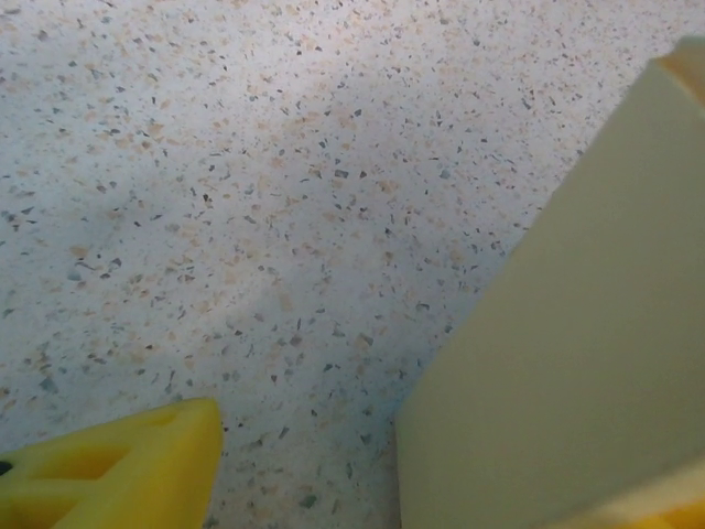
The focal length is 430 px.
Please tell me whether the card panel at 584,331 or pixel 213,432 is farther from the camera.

pixel 213,432

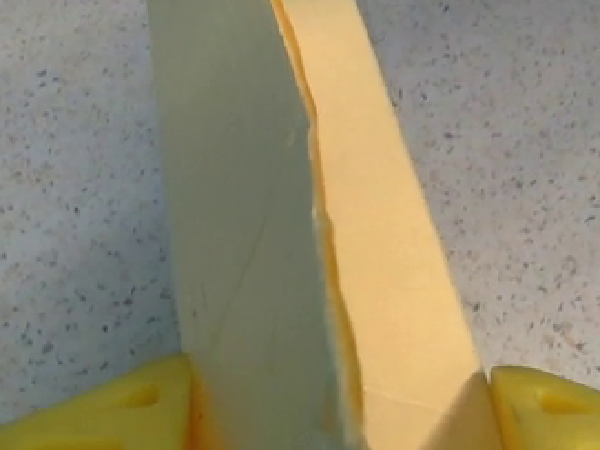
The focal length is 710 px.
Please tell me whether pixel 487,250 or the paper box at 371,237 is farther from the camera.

pixel 487,250

